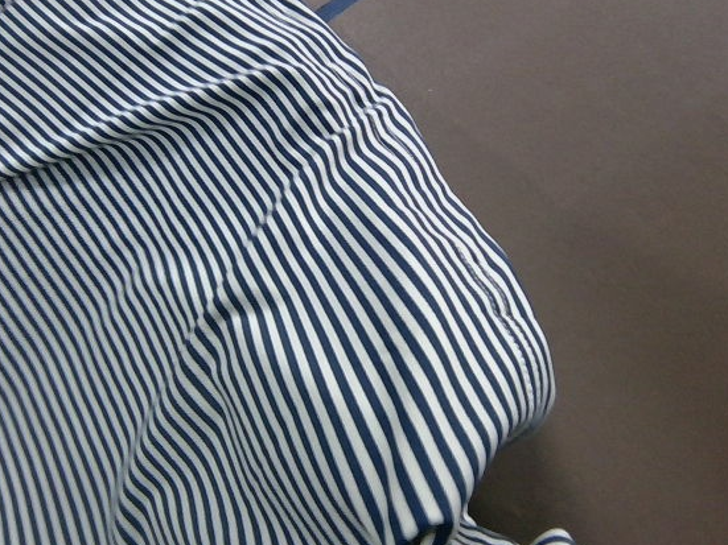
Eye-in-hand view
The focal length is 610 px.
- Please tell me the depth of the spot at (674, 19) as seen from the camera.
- Along the camera's viewing axis, the spot at (674, 19) is 30.2 centimetres out.
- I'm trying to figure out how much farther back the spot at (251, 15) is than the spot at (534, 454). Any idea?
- The camera's distance to the spot at (251, 15) is greater than its distance to the spot at (534, 454) by 5.1 centimetres.
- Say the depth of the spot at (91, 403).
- From the viewpoint of this photo, the spot at (91, 403) is 28.2 centimetres away.
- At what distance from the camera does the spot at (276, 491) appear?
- Seen from the camera, the spot at (276, 491) lies at a depth of 22.2 centimetres.
